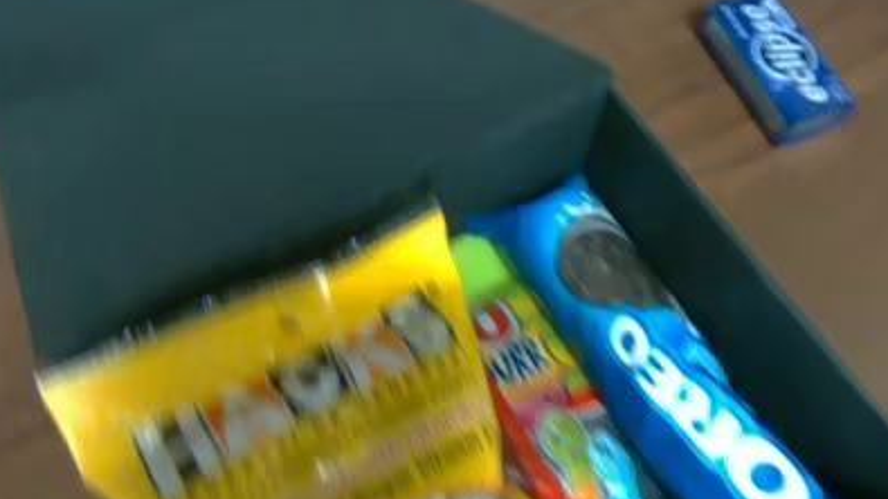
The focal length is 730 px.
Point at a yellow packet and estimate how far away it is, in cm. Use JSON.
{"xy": [284, 430], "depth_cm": 18.9}
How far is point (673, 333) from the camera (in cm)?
25.6
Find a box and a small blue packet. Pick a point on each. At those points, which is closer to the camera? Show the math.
Box: pixel (234, 79), depth: about 29.1 cm
Small blue packet: pixel (792, 91), depth: about 33.7 cm
Comparison: 29.1 < 33.7
Closer: box
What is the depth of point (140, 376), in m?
0.18
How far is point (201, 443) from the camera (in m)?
0.18
